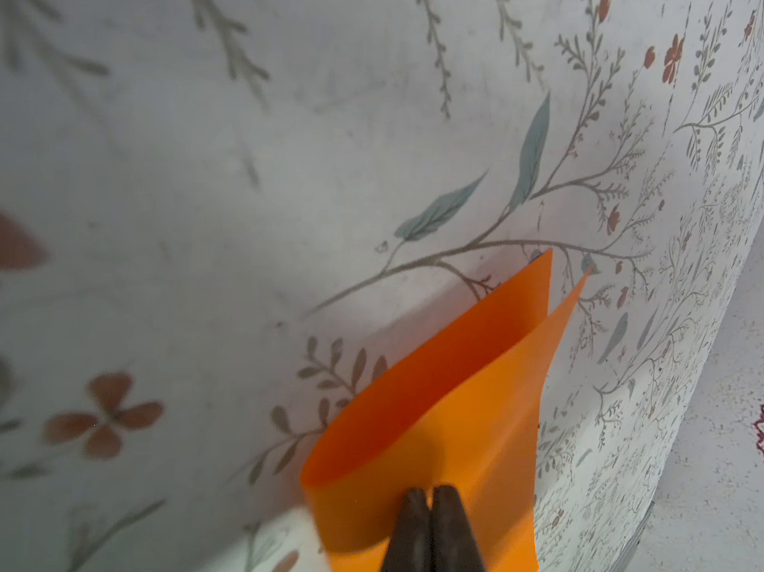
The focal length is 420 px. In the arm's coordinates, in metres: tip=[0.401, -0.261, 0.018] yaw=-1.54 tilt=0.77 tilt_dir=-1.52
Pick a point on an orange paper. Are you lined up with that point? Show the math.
Orange paper: at (442, 424)
Going straight down, the gripper lands at: (380, 462)
Offset right in the picture ≈ 0.012 m
Offset up in the picture ≈ 0.010 m
Picture right, in the arm's axes = (cos(yaw), sin(yaw)) = (cos(-1.54), sin(-1.54)) = (0.031, -1.000)
Picture up, in the arm's axes = (-sin(yaw), cos(yaw)) = (1.000, 0.031)
Move = offset right × picture right + offset up × picture up = 0.012 × (0.031, -1.000) + 0.010 × (1.000, 0.031) = (0.010, -0.012) m
Goal = tip + move = (0.401, -0.261) + (0.010, -0.012) = (0.411, -0.273) m
Distance to move = √(0.010² + (-0.012)²) = 0.016 m
Lined up (within 0.02 m)? 0.016 < 0.02, so yes
